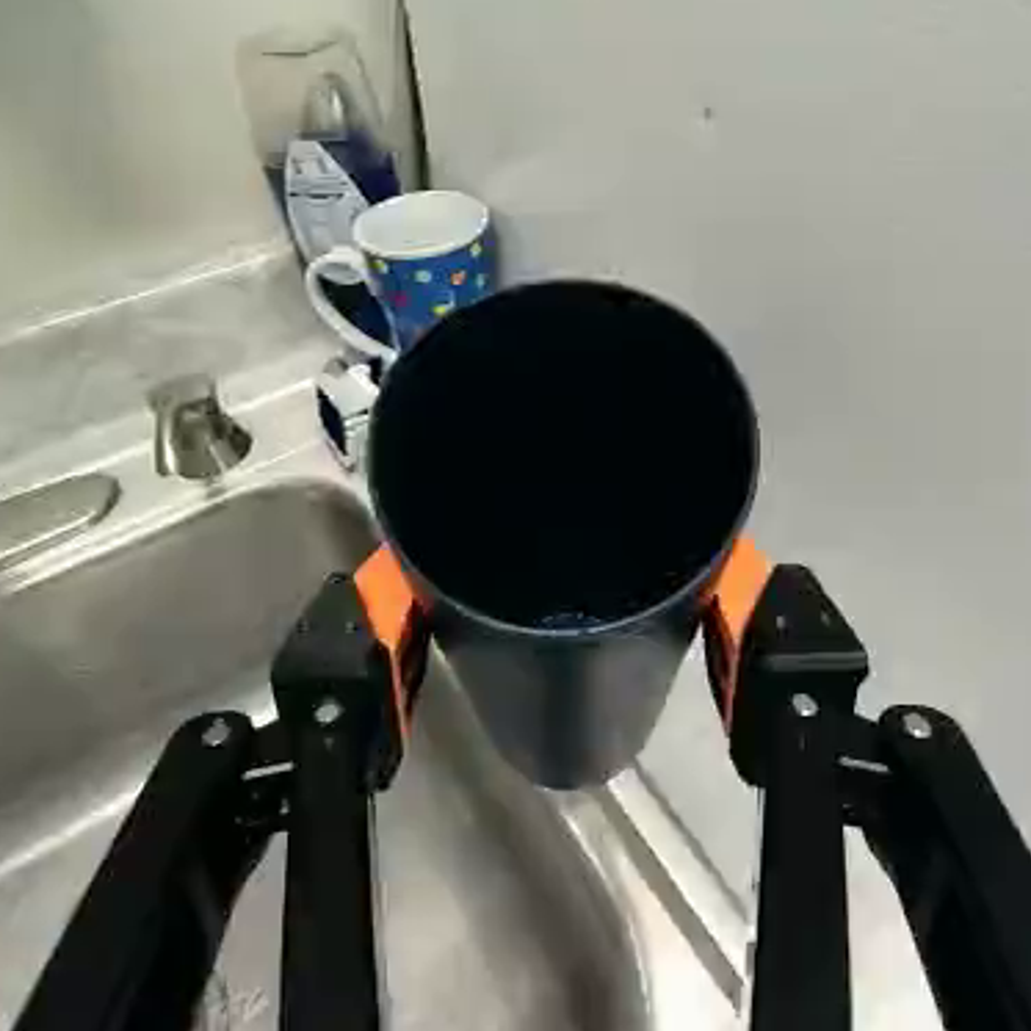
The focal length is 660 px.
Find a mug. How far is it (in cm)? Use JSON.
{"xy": [427, 261], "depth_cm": 40.6}
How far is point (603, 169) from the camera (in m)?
0.319
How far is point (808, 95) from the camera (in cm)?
21.1
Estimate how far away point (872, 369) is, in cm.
23.2
